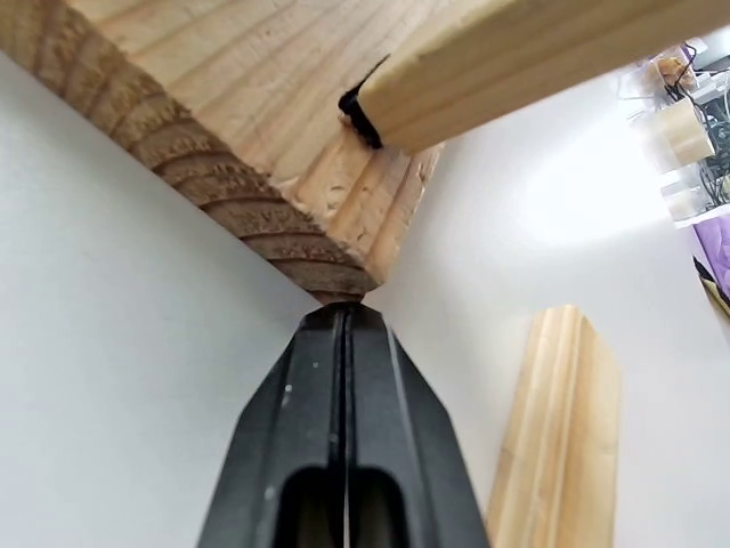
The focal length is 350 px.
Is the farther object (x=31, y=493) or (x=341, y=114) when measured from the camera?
(x=341, y=114)

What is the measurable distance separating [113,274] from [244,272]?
0.026 metres

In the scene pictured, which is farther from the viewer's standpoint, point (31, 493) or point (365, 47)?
point (365, 47)

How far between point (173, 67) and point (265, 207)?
0.030m

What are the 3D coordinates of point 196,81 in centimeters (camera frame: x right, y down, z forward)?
(-3.2, -4.2, 6.8)

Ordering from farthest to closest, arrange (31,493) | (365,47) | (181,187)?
(365,47)
(181,187)
(31,493)

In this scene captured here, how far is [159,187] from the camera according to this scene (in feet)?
0.262

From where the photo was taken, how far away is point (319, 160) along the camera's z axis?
0.262ft

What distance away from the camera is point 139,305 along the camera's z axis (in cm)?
7.2

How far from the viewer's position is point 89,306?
0.068m

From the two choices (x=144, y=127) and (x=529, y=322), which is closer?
(x=144, y=127)

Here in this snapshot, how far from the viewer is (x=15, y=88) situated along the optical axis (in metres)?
0.068

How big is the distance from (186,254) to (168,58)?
3.8 centimetres

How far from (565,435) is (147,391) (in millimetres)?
125

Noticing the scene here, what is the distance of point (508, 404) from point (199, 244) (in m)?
0.119

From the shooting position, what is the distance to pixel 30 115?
6.9 cm

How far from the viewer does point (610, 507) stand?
0.400 feet

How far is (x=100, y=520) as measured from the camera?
0.061 metres

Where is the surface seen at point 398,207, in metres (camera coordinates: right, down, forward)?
(0.010, -0.023, 0.091)

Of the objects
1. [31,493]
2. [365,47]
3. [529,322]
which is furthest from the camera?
[529,322]

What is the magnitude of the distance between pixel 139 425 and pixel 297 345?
0.109 ft

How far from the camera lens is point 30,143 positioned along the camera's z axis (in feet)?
0.223

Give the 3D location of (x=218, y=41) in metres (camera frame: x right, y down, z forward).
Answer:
(-0.030, -0.053, 0.073)
